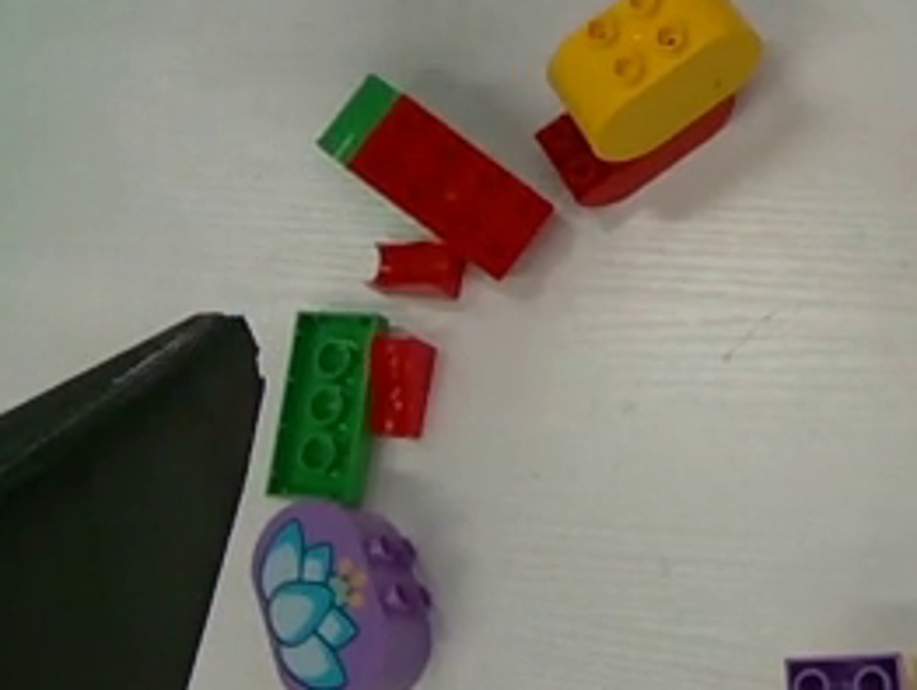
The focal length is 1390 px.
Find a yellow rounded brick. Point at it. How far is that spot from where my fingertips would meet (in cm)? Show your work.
Where the fingertips would meet: pixel (660, 345), depth ≈ 14.9 cm
Yellow rounded brick: pixel (652, 61), depth ≈ 41.8 cm
Forward = object depth - fingertip depth = 41.8 - 14.9 = 26.9 cm
Right of the fingertips ≈ -0.2 cm
Down from the fingertips ≈ -4.8 cm
Total distance = √(forward² + right² + down²) = √(26.9² + (-0.2)² + (-4.8)²) = 27.3 cm
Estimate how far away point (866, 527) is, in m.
0.410
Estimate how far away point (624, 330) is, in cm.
45.2
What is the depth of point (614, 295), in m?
0.457
